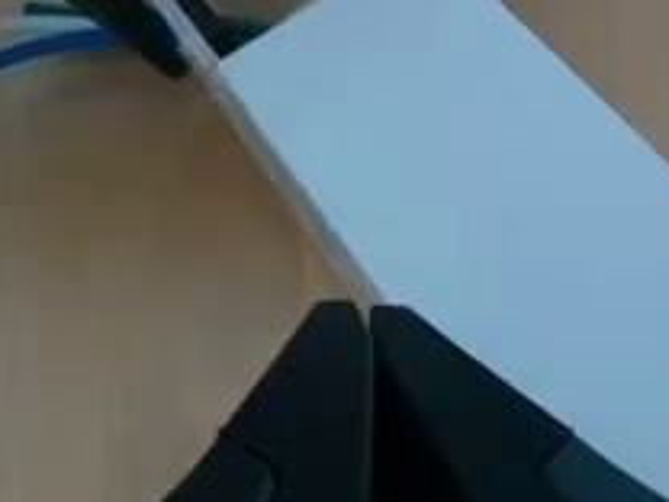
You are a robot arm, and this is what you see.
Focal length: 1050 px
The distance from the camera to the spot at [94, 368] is 23.6cm.
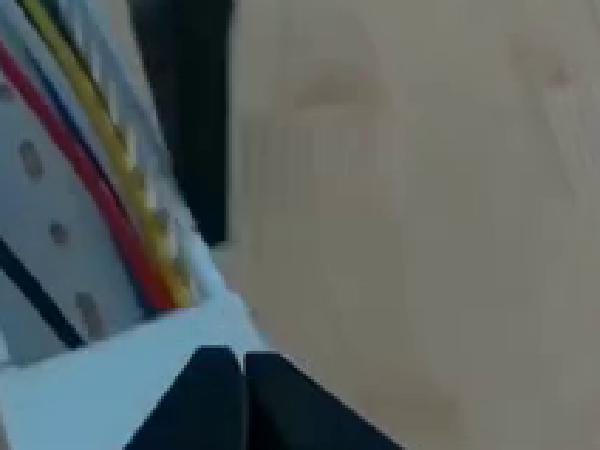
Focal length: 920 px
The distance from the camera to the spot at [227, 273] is 23.9cm.
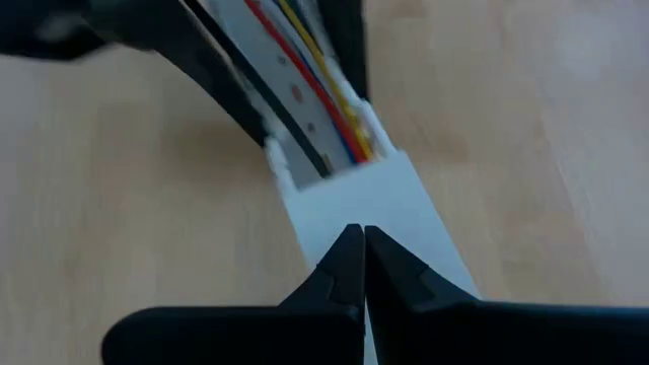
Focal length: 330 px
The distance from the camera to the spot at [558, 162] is 17.6cm.
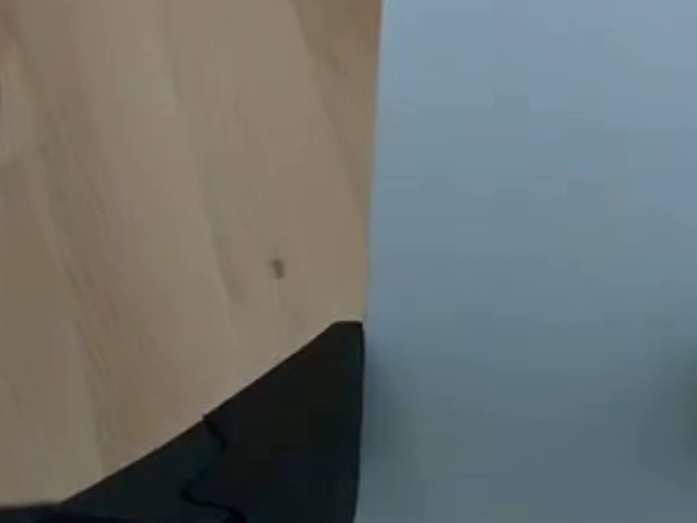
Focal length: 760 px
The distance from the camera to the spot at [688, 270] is 9.6cm.
